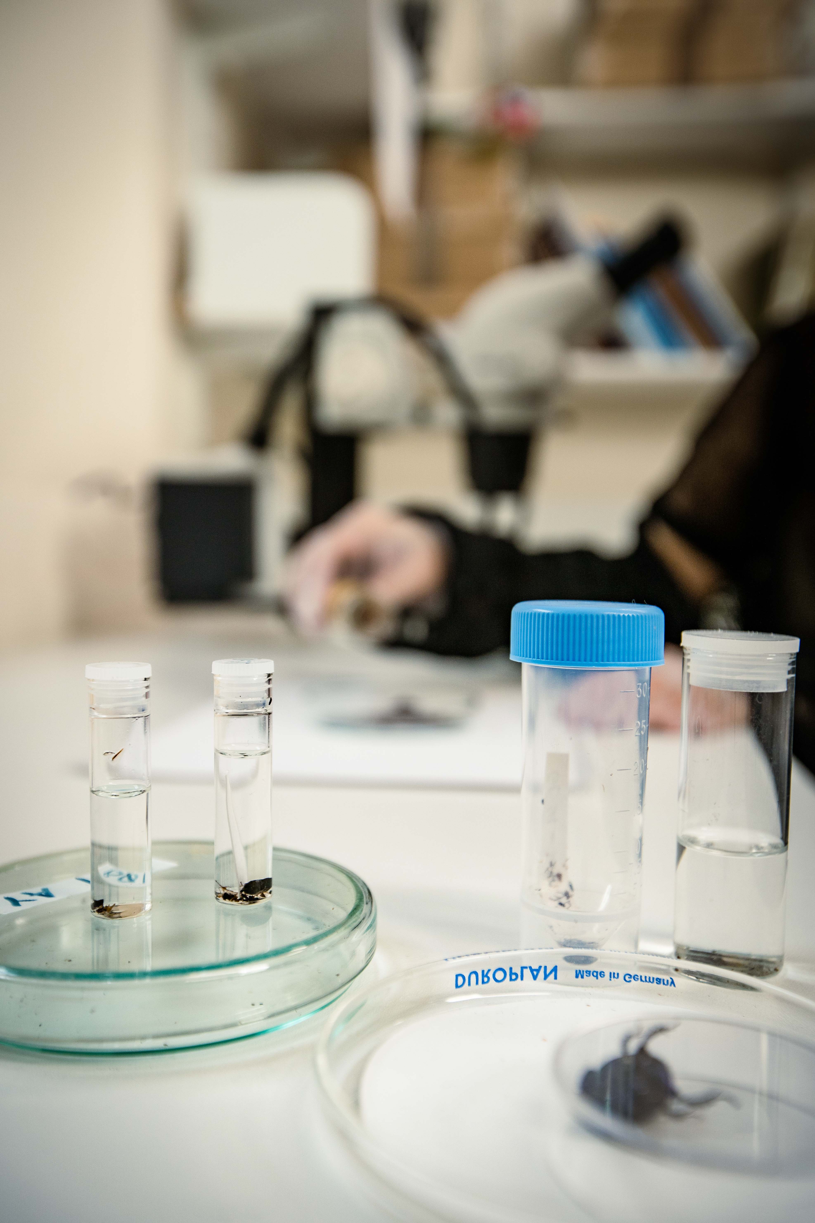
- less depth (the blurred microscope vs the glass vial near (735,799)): the glass vial
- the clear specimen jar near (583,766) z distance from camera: 26.8 cm
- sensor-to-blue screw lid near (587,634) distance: 25.5 cm
